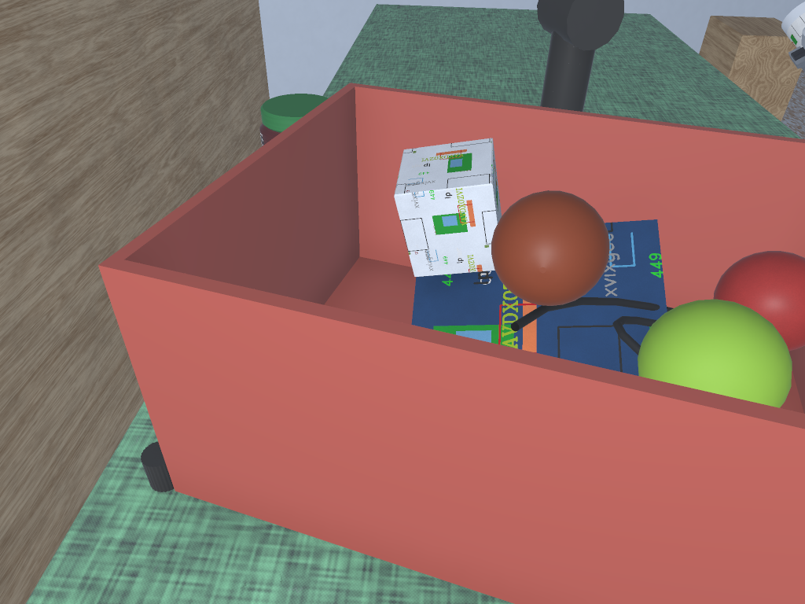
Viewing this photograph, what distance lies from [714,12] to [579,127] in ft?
14.528

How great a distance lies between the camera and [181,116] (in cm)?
122.7

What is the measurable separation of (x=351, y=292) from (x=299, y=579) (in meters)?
0.269

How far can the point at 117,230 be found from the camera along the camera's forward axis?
100.8 cm

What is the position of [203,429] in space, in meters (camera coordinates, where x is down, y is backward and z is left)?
(0.069, -0.325, 0.109)

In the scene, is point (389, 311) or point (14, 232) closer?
point (389, 311)

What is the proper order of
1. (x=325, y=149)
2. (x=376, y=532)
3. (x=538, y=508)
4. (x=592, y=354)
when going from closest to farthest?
(x=538, y=508)
(x=376, y=532)
(x=592, y=354)
(x=325, y=149)

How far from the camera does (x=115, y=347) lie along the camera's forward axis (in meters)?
1.024

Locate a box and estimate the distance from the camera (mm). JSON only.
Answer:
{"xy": [449, 207], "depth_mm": 408}

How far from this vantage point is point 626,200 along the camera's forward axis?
476mm

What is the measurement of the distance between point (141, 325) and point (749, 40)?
279.4 cm

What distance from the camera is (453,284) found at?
0.463 metres

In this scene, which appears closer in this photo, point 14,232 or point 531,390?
point 531,390

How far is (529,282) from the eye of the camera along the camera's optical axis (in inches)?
12.83

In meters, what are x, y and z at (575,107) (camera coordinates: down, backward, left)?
(-0.241, -0.739, -0.215)

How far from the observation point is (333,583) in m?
0.331

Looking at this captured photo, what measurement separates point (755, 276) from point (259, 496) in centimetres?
33.4

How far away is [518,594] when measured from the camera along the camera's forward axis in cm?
31.8
